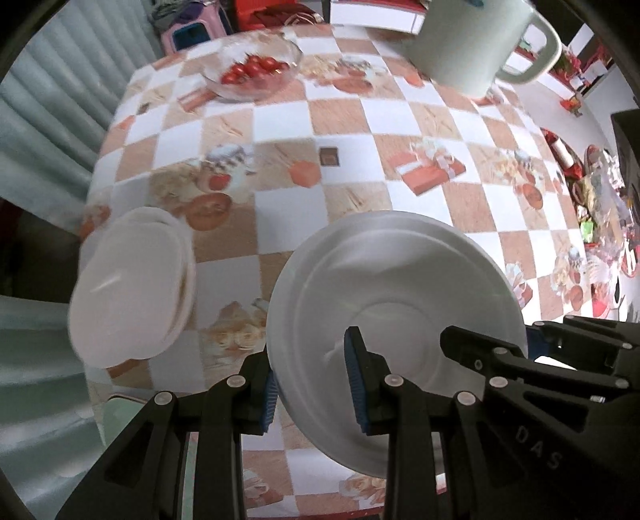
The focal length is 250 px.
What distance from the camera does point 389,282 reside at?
14.5 centimetres

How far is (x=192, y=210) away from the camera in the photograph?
0.731 feet

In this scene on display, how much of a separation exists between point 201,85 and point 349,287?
1.165ft

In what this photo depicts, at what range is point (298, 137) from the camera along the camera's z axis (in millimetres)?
236

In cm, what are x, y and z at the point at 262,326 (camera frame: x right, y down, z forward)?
(-4.5, 4.7, 20.7)

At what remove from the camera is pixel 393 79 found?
25.8 cm

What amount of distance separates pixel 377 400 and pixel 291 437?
0.169 metres

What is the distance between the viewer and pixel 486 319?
0.381 ft

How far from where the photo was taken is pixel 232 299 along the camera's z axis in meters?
0.210

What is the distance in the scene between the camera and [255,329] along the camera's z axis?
206mm

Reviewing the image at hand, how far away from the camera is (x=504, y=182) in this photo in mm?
234

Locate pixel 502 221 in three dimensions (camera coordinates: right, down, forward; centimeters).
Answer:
(22.4, -6.2, 22.4)

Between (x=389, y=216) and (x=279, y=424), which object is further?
(x=279, y=424)

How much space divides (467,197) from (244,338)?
274 millimetres

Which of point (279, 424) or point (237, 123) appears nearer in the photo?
point (279, 424)

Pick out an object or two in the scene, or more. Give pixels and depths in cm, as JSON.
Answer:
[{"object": "table", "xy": [360, 168], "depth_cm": 23.1}]

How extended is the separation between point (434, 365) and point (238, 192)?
0.225 meters

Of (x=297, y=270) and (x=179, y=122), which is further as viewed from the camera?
(x=179, y=122)
